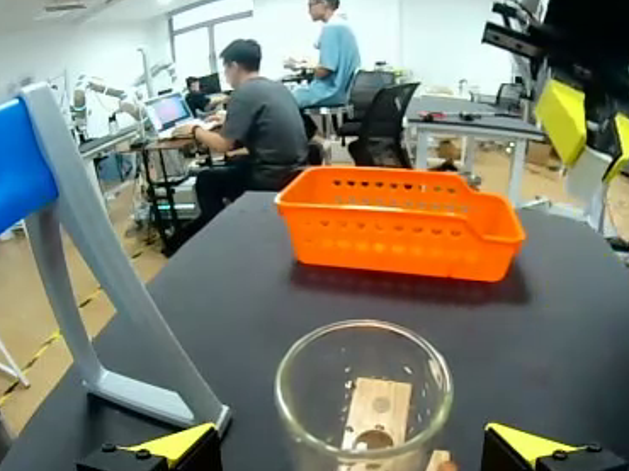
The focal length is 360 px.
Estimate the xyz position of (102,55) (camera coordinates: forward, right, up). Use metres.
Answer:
(4.221, -3.158, 2.818)

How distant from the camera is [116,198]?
3.610 m

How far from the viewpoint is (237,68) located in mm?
1607

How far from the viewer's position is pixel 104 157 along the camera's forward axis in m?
3.905

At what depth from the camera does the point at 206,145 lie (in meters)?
1.674

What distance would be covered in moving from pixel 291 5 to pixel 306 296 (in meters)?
5.492

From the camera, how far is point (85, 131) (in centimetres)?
394.4

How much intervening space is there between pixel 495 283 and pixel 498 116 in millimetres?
1854

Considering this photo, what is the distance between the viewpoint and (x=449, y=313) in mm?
353

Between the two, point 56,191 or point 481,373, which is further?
point 481,373

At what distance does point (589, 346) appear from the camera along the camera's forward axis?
282 mm

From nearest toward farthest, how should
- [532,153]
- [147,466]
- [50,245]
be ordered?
[147,466], [50,245], [532,153]

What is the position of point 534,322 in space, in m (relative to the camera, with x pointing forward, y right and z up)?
(0.325, 0.234, -0.085)

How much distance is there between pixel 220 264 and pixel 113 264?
0.960 feet

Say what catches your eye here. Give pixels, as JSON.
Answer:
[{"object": "tube", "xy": [362, 415]}]

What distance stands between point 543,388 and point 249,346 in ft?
0.916

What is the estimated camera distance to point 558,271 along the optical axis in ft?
1.333

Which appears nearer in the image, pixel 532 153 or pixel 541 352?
pixel 541 352
